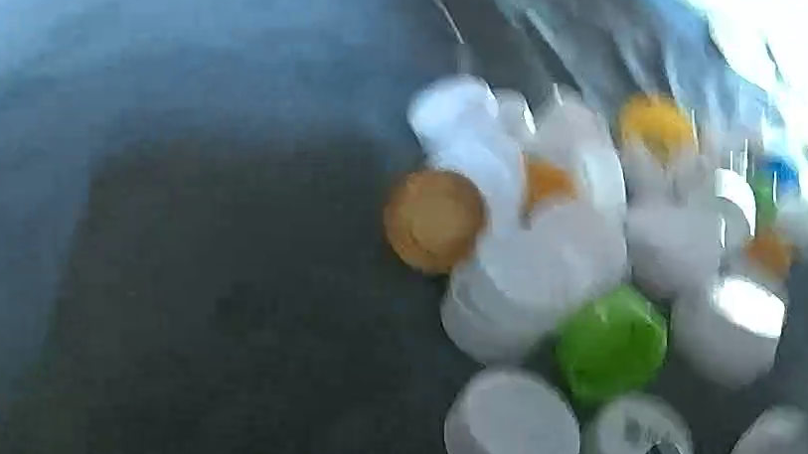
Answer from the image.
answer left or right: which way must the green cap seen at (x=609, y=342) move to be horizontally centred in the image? Left
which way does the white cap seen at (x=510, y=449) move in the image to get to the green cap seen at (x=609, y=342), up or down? Up
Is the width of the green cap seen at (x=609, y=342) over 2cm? Yes
